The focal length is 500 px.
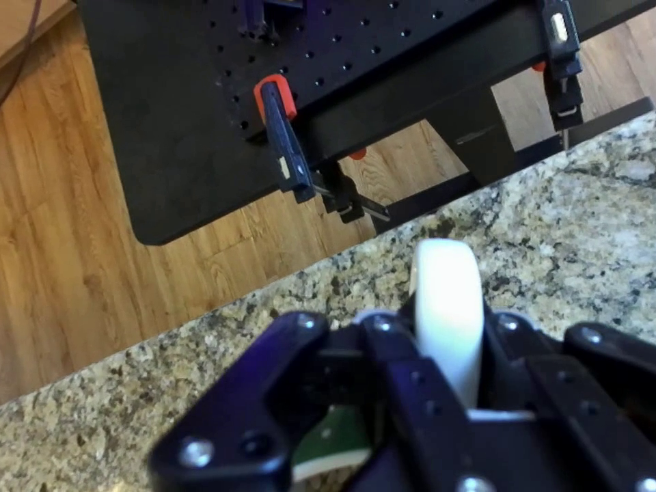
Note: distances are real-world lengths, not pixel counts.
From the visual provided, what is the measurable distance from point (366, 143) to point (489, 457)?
352mm

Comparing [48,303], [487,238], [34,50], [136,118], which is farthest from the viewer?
[34,50]

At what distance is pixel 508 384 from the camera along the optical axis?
0.108 meters

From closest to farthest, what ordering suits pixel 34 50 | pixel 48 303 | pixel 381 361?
pixel 381 361
pixel 48 303
pixel 34 50

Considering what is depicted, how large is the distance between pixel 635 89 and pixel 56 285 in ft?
5.705

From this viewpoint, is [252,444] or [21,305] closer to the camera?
[252,444]

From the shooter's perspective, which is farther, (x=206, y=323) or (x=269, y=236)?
(x=269, y=236)

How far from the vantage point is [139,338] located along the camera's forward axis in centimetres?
152.0

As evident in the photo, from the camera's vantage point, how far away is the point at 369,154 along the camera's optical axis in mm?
1279

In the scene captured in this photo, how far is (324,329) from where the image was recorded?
0.120 m

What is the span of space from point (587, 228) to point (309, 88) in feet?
0.774

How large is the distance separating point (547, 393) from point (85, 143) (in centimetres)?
184.4

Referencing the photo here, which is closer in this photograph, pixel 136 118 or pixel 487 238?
pixel 487 238

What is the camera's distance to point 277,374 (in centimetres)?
10.5

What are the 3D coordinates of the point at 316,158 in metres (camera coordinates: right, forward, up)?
(-0.009, 0.418, 0.073)

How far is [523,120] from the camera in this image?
1113 mm

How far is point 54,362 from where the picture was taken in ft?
5.472

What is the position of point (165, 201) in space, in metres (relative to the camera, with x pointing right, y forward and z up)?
(-0.150, 0.470, 0.041)

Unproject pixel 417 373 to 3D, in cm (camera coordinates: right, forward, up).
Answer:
(1.8, 9.8, -2.5)

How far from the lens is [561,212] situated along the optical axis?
0.290 metres

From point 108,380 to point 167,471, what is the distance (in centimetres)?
38.1

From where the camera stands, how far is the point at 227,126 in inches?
17.61

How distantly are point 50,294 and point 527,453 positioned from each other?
187.4 cm
